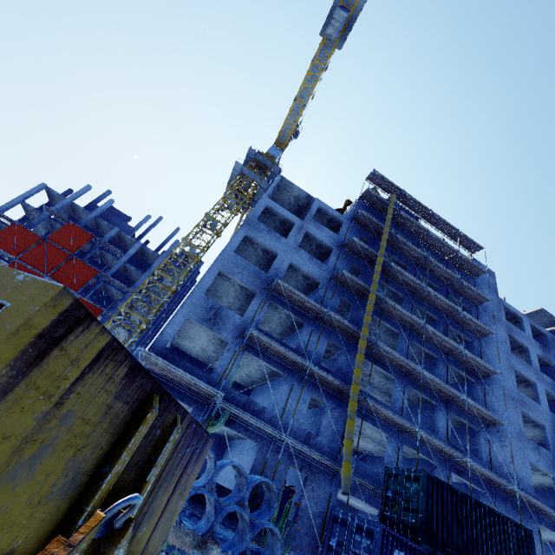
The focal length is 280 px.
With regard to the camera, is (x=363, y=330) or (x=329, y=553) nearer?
(x=329, y=553)

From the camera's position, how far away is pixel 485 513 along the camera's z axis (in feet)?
39.8

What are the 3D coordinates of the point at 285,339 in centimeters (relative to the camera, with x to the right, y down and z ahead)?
(69, 516, 2309)

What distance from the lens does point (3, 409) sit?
2.46 feet

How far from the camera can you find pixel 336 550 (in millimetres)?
10445

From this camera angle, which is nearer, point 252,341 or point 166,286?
point 252,341

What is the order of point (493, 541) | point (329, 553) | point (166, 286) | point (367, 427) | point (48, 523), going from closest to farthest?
point (48, 523) < point (329, 553) < point (493, 541) < point (367, 427) < point (166, 286)

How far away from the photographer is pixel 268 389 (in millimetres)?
19719

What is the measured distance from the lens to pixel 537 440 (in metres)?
27.5

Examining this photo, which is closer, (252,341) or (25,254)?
(252,341)

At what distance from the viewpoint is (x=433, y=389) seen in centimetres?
2069

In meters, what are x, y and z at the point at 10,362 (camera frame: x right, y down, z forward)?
(-0.71, 0.23, 0.74)

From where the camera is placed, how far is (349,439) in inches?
532

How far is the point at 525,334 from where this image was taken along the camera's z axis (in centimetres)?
3039

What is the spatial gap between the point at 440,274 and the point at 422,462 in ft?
51.1

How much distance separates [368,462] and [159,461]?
28560 mm

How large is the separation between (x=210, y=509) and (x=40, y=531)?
35.5ft

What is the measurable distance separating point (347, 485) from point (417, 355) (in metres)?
16.2

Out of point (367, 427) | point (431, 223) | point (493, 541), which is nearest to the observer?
point (493, 541)

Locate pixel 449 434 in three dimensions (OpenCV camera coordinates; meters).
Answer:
(12.31, 11.19, 19.84)

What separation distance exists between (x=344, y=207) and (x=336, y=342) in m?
16.1

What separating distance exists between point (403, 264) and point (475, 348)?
9.96 meters

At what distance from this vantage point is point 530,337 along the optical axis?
30.4 m
